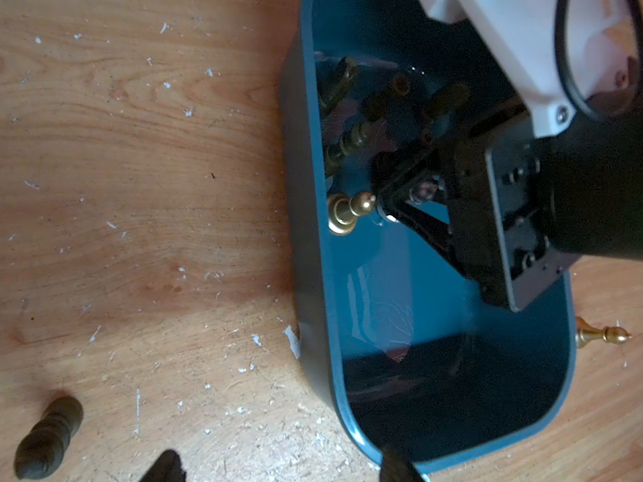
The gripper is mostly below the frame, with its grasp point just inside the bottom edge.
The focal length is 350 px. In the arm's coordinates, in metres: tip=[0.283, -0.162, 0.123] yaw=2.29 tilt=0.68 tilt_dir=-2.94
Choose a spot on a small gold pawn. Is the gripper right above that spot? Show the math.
Small gold pawn: pixel (613, 335)
Where the gripper would land: (205, 387)
Offset right in the picture ~ 0.311 m
Offset up in the picture ~ 0.019 m
Picture right, in the arm's axes = (cos(yaw), sin(yaw)) = (cos(2.29), sin(2.29)) = (-0.659, 0.752)
Picture up, in the arm's axes = (-sin(yaw), cos(yaw)) = (-0.752, -0.659)
Move = offset right * picture right + offset up * picture up = 0.311 * (-0.659, 0.752) + 0.019 * (-0.752, -0.659) = (-0.219, 0.221) m
Goal = tip + move = (0.283, -0.162) + (-0.219, 0.221) = (0.064, 0.059) m
Length of the move = sqrt((-0.219)**2 + 0.221**2) = 0.311 m
Lined up (within 0.02 m)? 0.311 >= 0.02, so no
